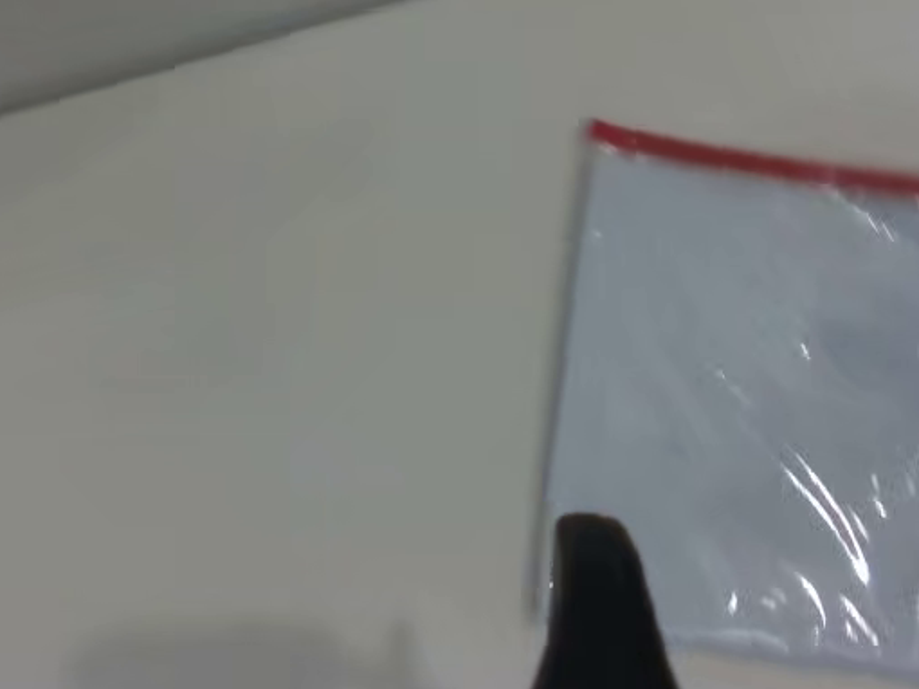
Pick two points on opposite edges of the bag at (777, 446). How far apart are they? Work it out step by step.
Real size: about 23.3 cm
Edge pixels: (751, 654), (813, 162)
Apparent size = sqrt((813 - 751)^2 + (654 - 162)^2) = 496 px
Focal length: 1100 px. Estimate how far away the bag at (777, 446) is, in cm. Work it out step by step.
Depth = focal length * real size / apparent size = 1100 * 23.3 / 496 = 51.7 cm
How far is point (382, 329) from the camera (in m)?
0.491
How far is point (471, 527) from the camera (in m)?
0.465
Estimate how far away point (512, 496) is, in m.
0.471
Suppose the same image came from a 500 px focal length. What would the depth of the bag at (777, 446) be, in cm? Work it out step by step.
Depth = focal length * real size / apparent size = 500 * 23.3 / 496 = 23.5 cm
